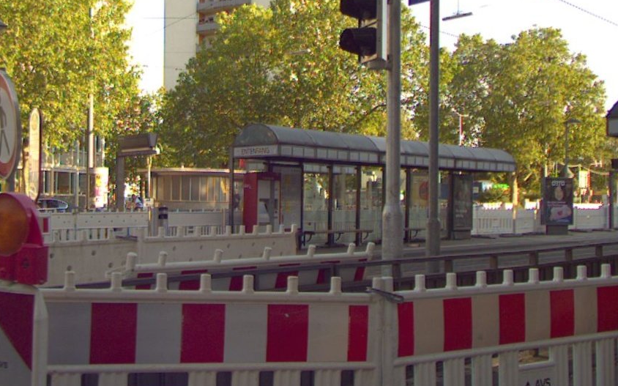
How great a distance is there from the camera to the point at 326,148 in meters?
18.4

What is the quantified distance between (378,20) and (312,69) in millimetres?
47369

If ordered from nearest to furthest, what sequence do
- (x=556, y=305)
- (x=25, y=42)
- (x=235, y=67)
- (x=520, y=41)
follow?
(x=556, y=305)
(x=25, y=42)
(x=235, y=67)
(x=520, y=41)

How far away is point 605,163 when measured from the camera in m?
36.9

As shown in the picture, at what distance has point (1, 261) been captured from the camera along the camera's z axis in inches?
87.7

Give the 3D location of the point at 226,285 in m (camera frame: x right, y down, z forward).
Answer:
(-0.50, 0.54, 4.34)

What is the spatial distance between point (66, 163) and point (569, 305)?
59.3m

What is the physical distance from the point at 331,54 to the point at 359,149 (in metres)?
29.6

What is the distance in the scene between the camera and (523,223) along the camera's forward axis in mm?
31205

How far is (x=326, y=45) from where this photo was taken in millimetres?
47498

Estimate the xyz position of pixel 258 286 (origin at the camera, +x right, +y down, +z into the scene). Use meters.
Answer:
(-0.33, 0.57, 4.59)

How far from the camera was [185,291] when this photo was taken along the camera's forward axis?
4.11 metres

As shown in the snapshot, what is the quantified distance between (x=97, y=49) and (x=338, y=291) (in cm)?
3687

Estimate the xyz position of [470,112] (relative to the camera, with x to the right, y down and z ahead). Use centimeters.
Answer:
(1620, -804, 7976)

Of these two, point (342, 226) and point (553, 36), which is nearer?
point (342, 226)

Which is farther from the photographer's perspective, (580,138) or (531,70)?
(580,138)

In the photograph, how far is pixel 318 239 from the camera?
2115cm

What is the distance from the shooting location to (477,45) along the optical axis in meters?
76.8

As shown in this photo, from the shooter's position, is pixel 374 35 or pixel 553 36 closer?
pixel 374 35

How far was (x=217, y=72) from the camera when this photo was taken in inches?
2211

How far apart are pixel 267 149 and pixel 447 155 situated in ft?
25.5

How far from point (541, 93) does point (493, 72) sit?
6539 millimetres

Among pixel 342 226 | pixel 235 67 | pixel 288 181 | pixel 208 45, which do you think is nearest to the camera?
pixel 288 181
